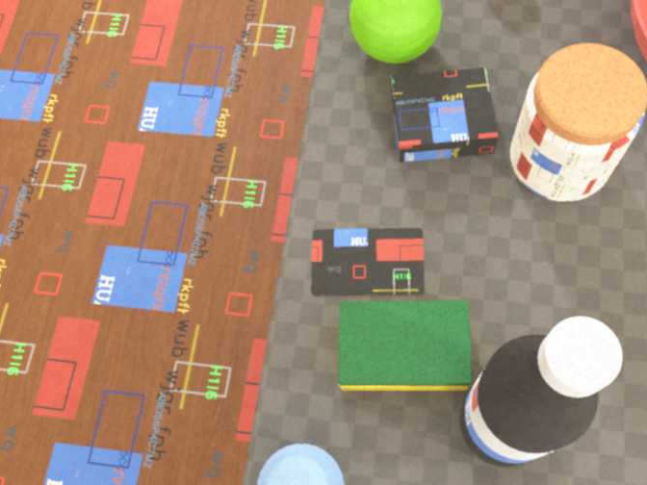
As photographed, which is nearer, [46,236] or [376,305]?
[376,305]

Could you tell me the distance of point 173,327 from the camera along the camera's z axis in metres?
1.197

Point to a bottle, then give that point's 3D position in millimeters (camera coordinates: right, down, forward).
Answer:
(539,392), at (96, 66, 313)

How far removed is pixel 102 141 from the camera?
1.338 meters

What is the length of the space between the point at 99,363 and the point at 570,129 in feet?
3.079

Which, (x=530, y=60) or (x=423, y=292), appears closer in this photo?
(x=423, y=292)

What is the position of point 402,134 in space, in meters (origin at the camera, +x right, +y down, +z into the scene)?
(0.062, -0.084, 0.553)

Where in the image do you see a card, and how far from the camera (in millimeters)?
(367,262), 547 millimeters

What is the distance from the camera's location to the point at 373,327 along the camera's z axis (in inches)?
19.82

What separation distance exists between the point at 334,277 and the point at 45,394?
0.810 meters

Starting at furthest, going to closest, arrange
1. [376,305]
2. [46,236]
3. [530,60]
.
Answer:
[46,236] > [530,60] > [376,305]

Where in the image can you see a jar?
(578, 121)

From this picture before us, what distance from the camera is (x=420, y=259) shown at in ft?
1.785

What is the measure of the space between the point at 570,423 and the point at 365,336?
0.188 m

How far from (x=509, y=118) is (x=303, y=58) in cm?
84.4

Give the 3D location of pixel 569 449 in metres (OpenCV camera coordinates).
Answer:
(0.170, 0.143, 0.486)

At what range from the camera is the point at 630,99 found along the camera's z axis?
463 millimetres

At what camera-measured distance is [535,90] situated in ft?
1.563

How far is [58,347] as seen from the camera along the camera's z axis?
1204mm

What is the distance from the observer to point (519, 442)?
14.10 inches
